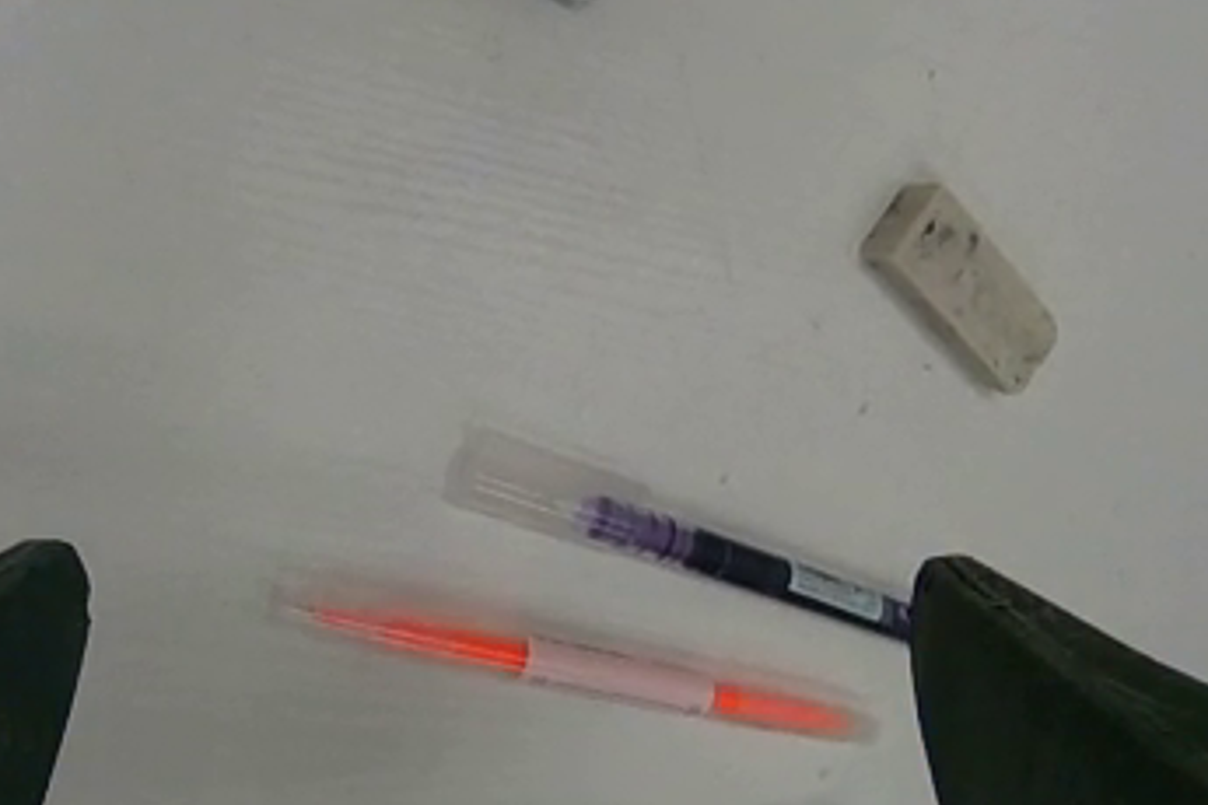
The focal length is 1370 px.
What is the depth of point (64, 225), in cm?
21.9
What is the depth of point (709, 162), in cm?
27.4
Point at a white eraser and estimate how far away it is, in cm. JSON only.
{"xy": [929, 250], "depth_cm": 29.2}
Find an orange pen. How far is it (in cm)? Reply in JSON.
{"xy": [649, 680], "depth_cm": 28.6}
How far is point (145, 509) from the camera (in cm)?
23.5
